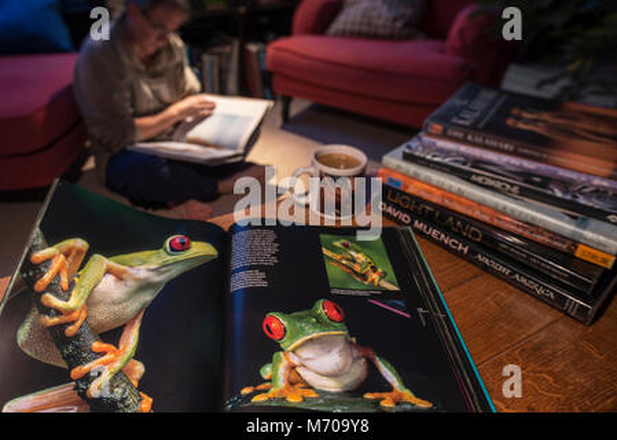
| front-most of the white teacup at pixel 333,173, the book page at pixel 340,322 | The book page |
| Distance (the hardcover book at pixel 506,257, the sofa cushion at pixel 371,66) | 1070 mm |
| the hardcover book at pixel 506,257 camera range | 640 mm |
